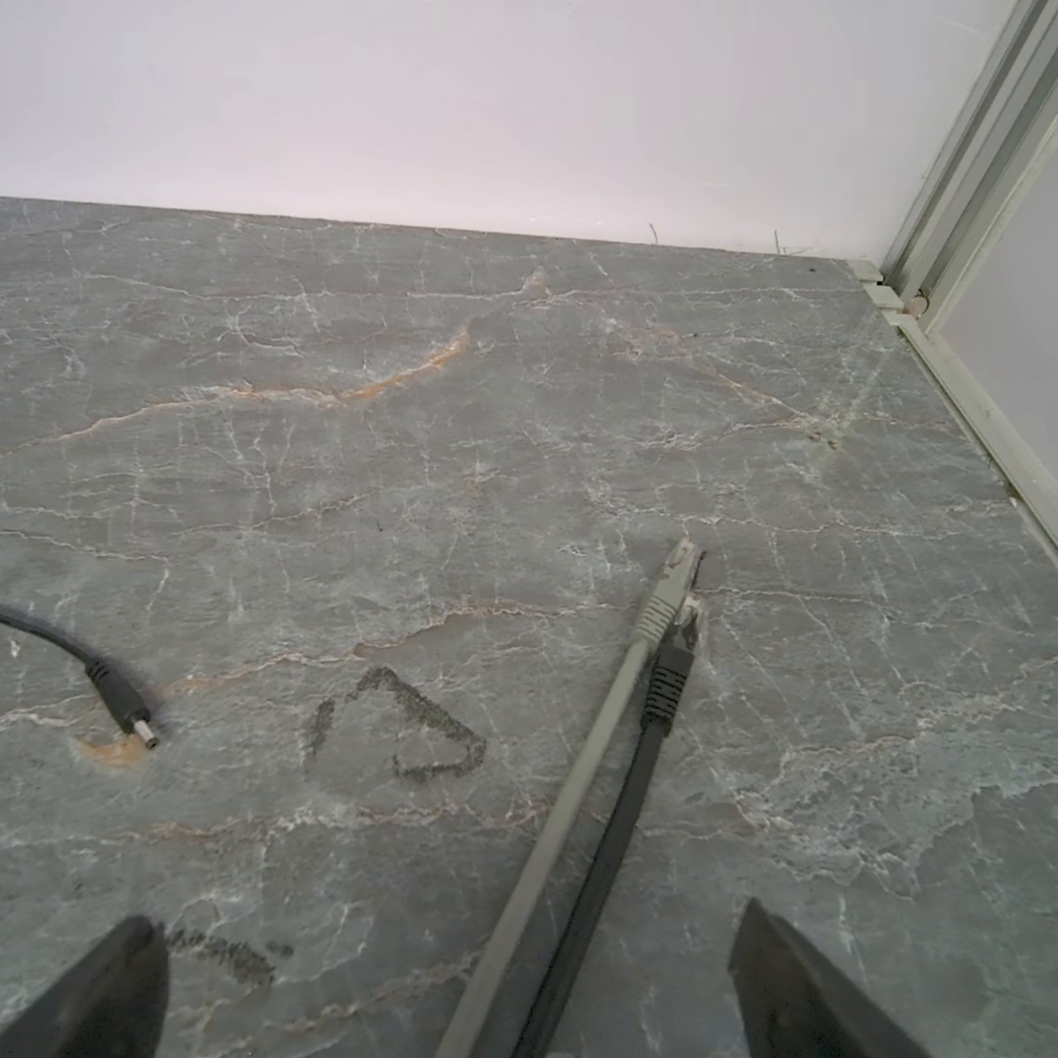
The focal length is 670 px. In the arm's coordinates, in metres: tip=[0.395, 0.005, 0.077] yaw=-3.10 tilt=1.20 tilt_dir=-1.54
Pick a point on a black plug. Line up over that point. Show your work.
Black plug: pixel (672, 671)
Spot straight below the gripper: (435, 1040)
Error right in the picture ≈ 0.067 m
Error up in the picture ≈ 0.081 m
Picture right, in the arm's axes = (cos(yaw), sin(yaw)) = (cos(-3.10), sin(-3.10)) = (-0.999, -0.042)
Picture up, in the arm's axes = (-sin(yaw), cos(yaw)) = (0.042, -0.999)
Move = error right · picture right + error up · picture up = 0.067 · (-0.999, -0.042) + 0.081 · (0.042, -0.999) = (-0.064, -0.084) m
Target = tip + move = (0.395, 0.005) + (-0.064, -0.084) = (0.331, -0.079) m
Length of the move = √((-0.064)² + (-0.084)²) = 0.106 m
Lined up before moving (within 0.02 m)? 0.106 ≥ 0.02, so no
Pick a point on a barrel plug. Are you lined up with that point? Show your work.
Barrel plug: pixel (131, 723)
Spot straight below the gripper: (435, 1040)
Error right in the picture ≈ -0.082 m
Error up in the picture ≈ 0.067 m
Picture right, in the arm's axes = (cos(yaw), sin(yaw)) = (cos(-3.10), sin(-3.10)) = (-0.999, -0.042)
Picture up, in the arm's axes = (-sin(yaw), cos(yaw)) = (0.042, -0.999)
Move = error right · picture right + error up · picture up = -0.082 · (-0.999, -0.042) + 0.067 · (0.042, -0.999) = (0.085, -0.063) m
Target = tip + move = (0.395, 0.005) + (0.085, -0.063) = (0.480, -0.058) m
Length of the move = √(0.085² + (-0.063)²) = 0.106 m
Lined up (within 0.02 m)? 0.106 ≥ 0.02, so no
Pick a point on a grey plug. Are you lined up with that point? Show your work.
Grey plug: pixel (675, 584)
Spot straight below the gripper: (435, 1040)
Error right in the picture ≈ 0.075 m
Error up in the picture ≈ 0.110 m
Picture right, in the arm's axes = (cos(yaw), sin(yaw)) = (cos(-3.10), sin(-3.10)) = (-0.999, -0.042)
Picture up, in the arm's axes = (-sin(yaw), cos(yaw)) = (0.042, -0.999)
Move = error right · picture right + error up · picture up = 0.075 · (-0.999, -0.042) + 0.110 · (0.042, -0.999) = (-0.070, -0.113) m
Target = tip + move = (0.395, 0.005) + (-0.070, -0.113) = (0.325, -0.108) m
Length of the move = √((-0.070)² + (-0.113)²) = 0.133 m
Lined up (within 0.02 m)? 0.133 ≥ 0.02, so no
